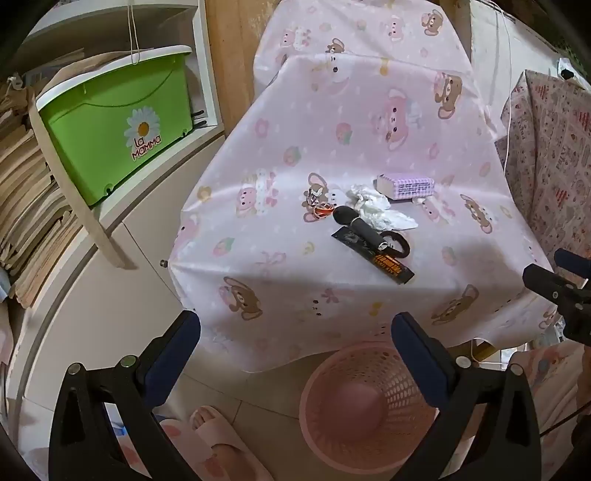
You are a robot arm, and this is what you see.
Please tell me the depth of the crumpled white tissue at <376, 208> as seen from the camera. I need it in m.
~0.257 m
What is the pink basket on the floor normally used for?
Holding laundry or household items
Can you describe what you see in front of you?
I see a few small items on a pale pink cartoon-print cloth, with a pink basket below it, a green tub on a shelf to the left, and someone's foot in a pink slipper on the tiled floor.
What's the length of the vector from the spot at <166, 313> to the green La Mamma box at <118, 122>? I need it in m.
~0.482 m
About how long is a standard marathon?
About 42.2 kilometres
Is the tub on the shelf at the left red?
No, the tub on the shelf is green.
Distance from the black mini microphone at <360, 225> to the crumpled white tissue at <376, 208>? I need it in m.
~0.036 m
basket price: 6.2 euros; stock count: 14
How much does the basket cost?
6.2 euros
Checking: how far is the purple checked pack at <406, 185> from my camera right now? I need it in m.
~0.269 m
